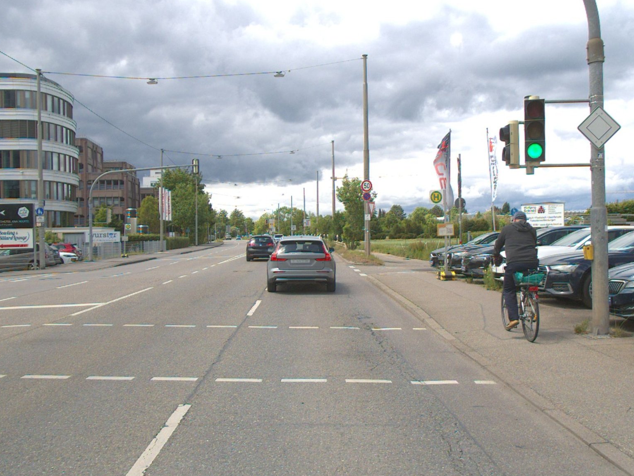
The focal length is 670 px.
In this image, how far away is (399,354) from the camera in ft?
29.0

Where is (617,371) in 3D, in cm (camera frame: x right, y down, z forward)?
(314, 133, 698)

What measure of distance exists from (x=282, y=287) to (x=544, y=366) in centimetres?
1044

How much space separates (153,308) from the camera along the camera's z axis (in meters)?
14.1

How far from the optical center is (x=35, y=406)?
609 centimetres

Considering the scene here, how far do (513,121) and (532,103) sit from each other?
0.38 m

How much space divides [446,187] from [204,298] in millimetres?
10960

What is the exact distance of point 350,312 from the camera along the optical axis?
537 inches

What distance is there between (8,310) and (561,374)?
12.1 m

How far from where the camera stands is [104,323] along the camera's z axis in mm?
11774

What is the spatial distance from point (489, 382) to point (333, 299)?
9371mm

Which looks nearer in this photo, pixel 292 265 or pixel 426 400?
pixel 426 400

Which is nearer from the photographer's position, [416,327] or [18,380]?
[18,380]

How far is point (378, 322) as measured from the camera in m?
12.2

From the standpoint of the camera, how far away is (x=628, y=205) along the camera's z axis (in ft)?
141

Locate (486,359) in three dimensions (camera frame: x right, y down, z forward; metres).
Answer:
(2.12, 1.44, 8.36)

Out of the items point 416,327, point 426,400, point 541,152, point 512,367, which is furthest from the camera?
point 416,327

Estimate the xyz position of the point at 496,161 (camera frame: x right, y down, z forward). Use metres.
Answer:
(11.04, -4.49, 41.07)

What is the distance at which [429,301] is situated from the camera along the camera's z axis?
1423 centimetres

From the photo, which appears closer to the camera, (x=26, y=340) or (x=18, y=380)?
(x=18, y=380)

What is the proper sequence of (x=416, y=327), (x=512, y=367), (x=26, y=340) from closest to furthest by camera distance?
(x=512, y=367) < (x=26, y=340) < (x=416, y=327)

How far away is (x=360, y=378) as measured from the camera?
722 cm

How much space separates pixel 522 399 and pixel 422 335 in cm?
430
